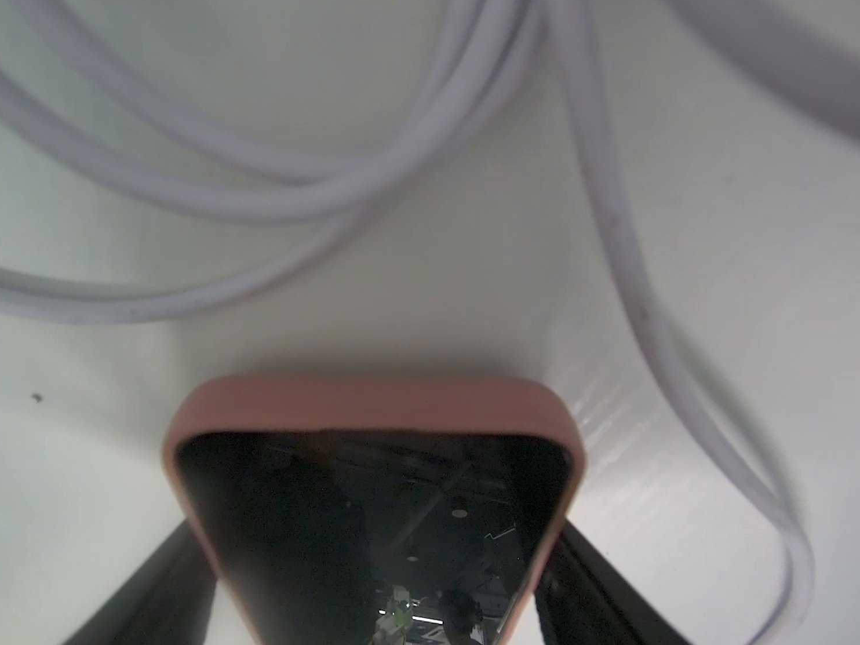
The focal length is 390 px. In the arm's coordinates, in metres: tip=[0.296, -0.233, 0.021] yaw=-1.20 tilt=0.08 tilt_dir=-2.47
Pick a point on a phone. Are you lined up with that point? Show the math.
Phone: at (375, 498)
Going straight down, the gripper lands at: (372, 515)
Offset right in the image ≈ 0.001 m
Offset up in the image ≈ 0.023 m
Image right, in the arm's axes = (cos(yaw), sin(yaw)) = (cos(-1.20), sin(-1.20)) = (0.362, -0.932)
Image up, in the arm's axes = (-sin(yaw), cos(yaw)) = (0.932, 0.362)
Move = offset right * image right + offset up * image up = 0.001 * (0.362, -0.932) + 0.023 * (0.932, 0.362) = (0.022, 0.007) m
New position = tip + move = (0.296, -0.233) + (0.022, 0.007) = (0.318, -0.226) m
Length of the move = sqrt(0.022^2 + 0.007^2) = 0.023 m
Lined up (within 0.02 m)? 0.023 >= 0.02, so no
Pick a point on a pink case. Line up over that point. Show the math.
Pink case: at (243, 402)
Going straight down, the gripper lands at: (372, 515)
Offset right in the image ≈ -0.022 m
Offset up in the image ≈ 0.042 m
Image right, in the arm's axes = (cos(yaw), sin(yaw)) = (cos(-1.20), sin(-1.20)) = (0.362, -0.932)
Image up, in the arm's axes = (-sin(yaw), cos(yaw)) = (0.932, 0.362)
Move = offset right * image right + offset up * image up = -0.022 * (0.362, -0.932) + 0.042 * (0.932, 0.362) = (0.031, 0.036) m
New position = tip + move = (0.296, -0.233) + (0.031, 0.036) = (0.327, -0.197) m
Length of the move = sqrt(0.031^2 + 0.036^2) = 0.048 m
Already lined up (within 0.02 m)? 0.048 >= 0.02, so no
